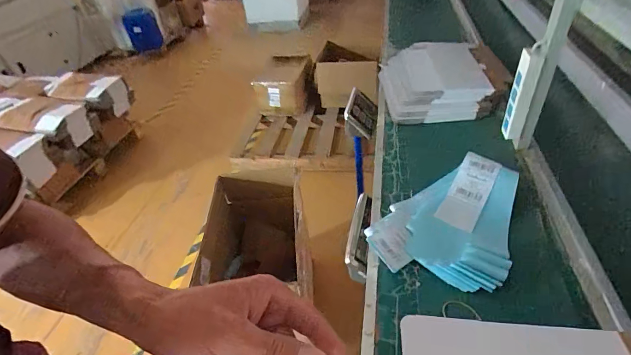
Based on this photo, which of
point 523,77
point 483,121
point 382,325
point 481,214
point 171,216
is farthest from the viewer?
point 171,216

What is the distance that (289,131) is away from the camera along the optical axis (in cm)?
230.3

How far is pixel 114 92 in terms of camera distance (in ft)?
6.522

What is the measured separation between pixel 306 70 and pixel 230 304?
2.094 meters

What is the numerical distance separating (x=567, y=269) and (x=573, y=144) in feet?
1.079

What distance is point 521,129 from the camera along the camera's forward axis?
0.932 m

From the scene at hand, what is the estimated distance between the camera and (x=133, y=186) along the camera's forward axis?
227.5 centimetres

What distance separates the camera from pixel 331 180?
2074 mm

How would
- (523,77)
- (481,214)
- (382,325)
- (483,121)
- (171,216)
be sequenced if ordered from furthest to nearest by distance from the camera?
(171,216)
(483,121)
(523,77)
(481,214)
(382,325)

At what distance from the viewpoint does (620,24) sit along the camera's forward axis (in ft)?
2.443

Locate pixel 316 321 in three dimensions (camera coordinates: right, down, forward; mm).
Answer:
(1, 106, 260)

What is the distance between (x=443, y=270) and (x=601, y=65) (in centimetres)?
65.5

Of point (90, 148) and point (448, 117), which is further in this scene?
point (90, 148)

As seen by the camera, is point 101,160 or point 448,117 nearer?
point 448,117

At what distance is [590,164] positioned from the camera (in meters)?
0.791

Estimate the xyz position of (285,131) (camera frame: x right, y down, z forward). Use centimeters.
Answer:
(-19.5, -29.9, 228.2)

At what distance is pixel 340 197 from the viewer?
6.808ft

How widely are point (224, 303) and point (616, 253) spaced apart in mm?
758

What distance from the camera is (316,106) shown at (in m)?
2.318

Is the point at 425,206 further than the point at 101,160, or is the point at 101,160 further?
the point at 101,160

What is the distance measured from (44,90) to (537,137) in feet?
8.167

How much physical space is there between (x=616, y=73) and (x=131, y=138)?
241.3cm

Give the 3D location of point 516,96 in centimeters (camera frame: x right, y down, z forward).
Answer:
(50.1, -20.3, 88.3)
